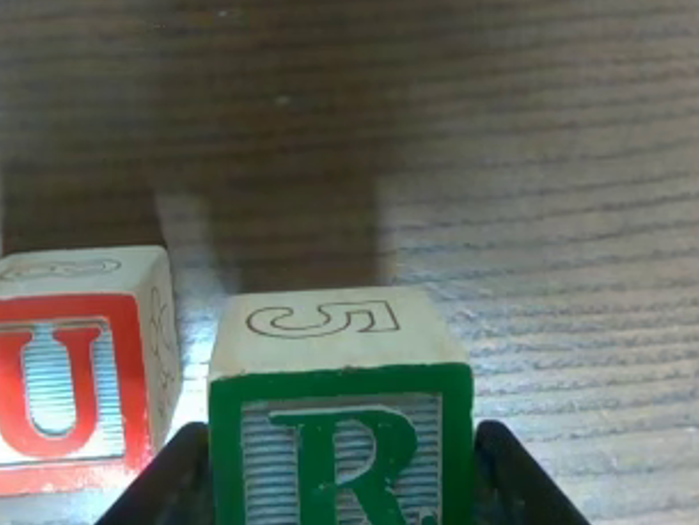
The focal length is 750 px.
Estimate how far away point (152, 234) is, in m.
0.135
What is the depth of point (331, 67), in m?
0.132
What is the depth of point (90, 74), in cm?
13.0
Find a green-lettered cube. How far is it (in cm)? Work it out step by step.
Pixel: (340, 367)
Endpoints: (211, 446), (469, 433)
Apparent size = √((469 - 211)² + (446 - 433)²) = 258 px
True size ≈ 2.8 cm
Distance = focal length × true size / apparent size = 750 × 2.8 / 258 = 8.1 cm
